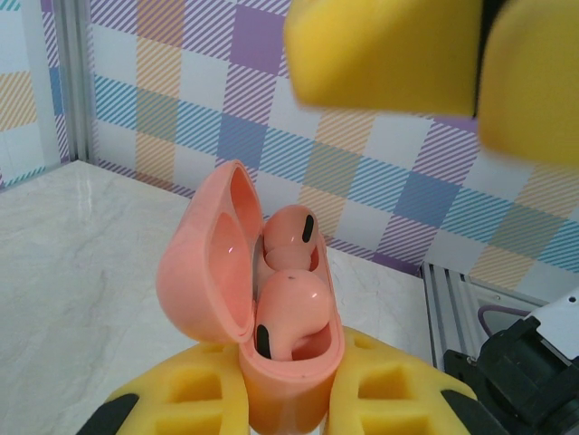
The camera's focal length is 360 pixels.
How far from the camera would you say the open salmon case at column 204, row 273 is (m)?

The camera is 0.057 m from the open salmon case at column 204, row 273.

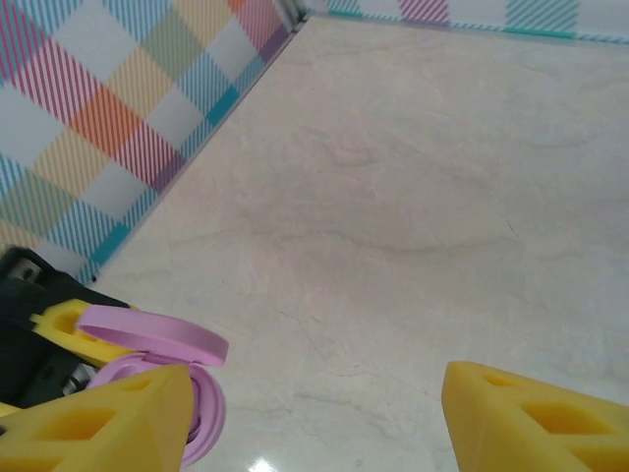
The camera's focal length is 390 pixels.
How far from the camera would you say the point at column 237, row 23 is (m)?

The camera is 0.732 m from the point at column 237, row 23.

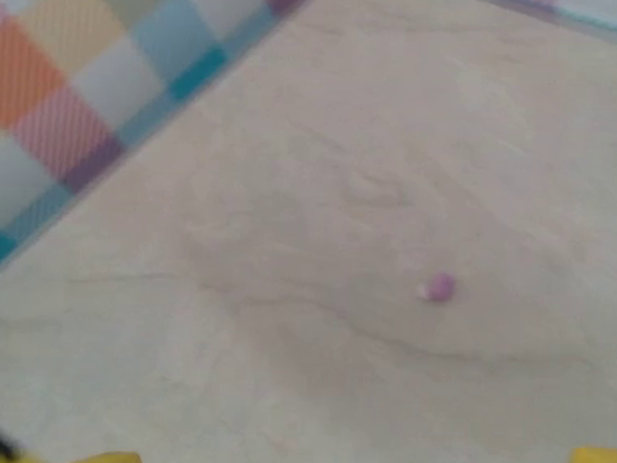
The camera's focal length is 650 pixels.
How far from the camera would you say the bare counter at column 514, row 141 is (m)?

The camera is 0.547 m from the bare counter at column 514, row 141.

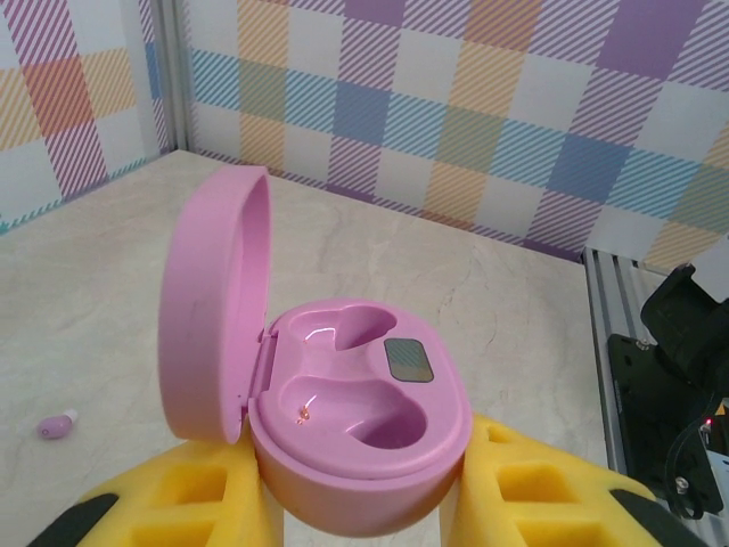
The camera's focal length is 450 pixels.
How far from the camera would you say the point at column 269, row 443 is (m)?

The camera is 0.069 m from the point at column 269, row 443.

